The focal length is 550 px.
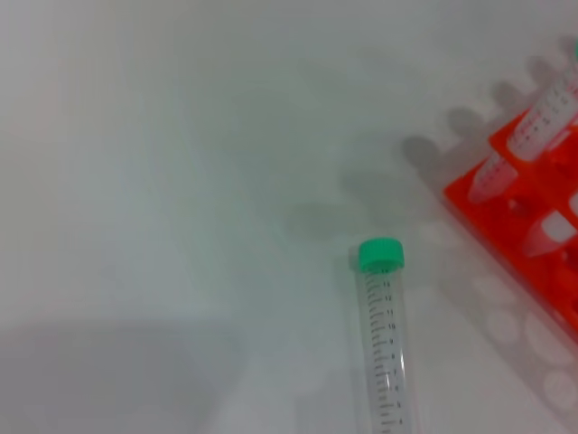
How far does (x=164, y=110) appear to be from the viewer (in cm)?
28.2

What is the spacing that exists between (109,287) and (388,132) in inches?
6.53

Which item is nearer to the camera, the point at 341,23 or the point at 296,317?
the point at 296,317

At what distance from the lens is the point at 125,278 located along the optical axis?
0.239 metres

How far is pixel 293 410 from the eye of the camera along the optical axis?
22.7cm

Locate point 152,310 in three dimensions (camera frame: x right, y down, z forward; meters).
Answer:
(-0.056, 0.039, 0.235)

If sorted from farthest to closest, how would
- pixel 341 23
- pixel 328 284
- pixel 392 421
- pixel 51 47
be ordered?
pixel 341 23, pixel 51 47, pixel 328 284, pixel 392 421

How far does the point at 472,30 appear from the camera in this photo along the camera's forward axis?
349 mm

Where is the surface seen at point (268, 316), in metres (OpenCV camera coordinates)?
(-0.006, 0.043, 0.243)

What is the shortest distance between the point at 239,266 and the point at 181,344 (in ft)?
0.141

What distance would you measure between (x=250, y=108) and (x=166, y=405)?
15.5 centimetres

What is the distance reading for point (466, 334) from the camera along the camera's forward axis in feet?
0.839

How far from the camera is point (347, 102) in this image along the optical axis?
0.306m

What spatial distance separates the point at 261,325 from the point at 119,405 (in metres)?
0.065

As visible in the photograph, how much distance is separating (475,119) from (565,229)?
0.100m

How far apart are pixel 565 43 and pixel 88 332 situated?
1.095ft

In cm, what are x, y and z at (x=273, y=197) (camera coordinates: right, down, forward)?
(-0.5, -1.1, 27.1)

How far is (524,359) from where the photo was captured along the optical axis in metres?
0.255

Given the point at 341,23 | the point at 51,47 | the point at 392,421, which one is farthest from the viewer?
the point at 341,23

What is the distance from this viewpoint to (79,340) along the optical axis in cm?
22.5

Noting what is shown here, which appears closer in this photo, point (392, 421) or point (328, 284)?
point (392, 421)

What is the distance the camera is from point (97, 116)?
0.274m

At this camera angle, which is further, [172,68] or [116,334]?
[172,68]
